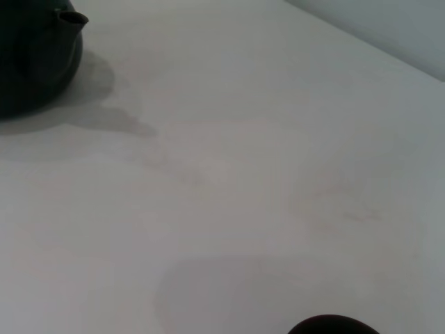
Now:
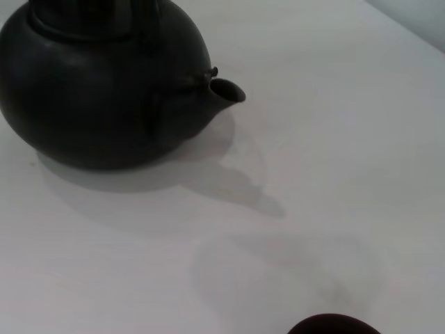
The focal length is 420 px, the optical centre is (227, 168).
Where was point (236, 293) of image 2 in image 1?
[112, 190]
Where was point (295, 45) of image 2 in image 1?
[171, 13]
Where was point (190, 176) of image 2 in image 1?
[74, 116]
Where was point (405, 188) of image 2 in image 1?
[255, 106]
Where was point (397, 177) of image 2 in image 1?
[250, 99]
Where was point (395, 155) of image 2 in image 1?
[250, 84]
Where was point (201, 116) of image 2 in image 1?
[61, 46]
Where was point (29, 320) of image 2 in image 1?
out of view
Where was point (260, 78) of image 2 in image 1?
[138, 40]
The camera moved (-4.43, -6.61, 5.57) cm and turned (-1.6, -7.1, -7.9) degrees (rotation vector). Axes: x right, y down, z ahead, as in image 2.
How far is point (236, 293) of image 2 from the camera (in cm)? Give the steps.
Match in image 1: (112, 190)
Lens distortion: small
Corrected for the turn = (112, 190) rotated by (1.6, 7.1, 7.9) degrees = (165, 166)
Disparity in y = 166 - 293 = -127 px
Pixels from centre = 166 - 168 = -2 px
Depth = (focal length * move down - pixels from centre * move ahead) / disparity = (420 * (-6.61) - (-2) * 5.57) / (-127) = (-2776.2 - (-11.14)) / (-127) = -2765.06 / (-127) = 21.8 cm
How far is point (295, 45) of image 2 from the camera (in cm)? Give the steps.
Match in image 1: (171, 13)
Lens distortion: small
Corrected for the turn = (171, 13) rotated by (1.6, 7.1, 7.9) degrees = (246, -2)
Disparity in x = 246 - 295 = -49 px
Pixels from centre = 246 - 227 = 19 px
Depth = (focal length * move right - pixels from centre * move ahead) / disparity = (420 * (-4.43) - 19 * 5.57) / (-49) = (-1860.6 - 105.83) / (-49) = -1966.43 / (-49) = 40.1 cm
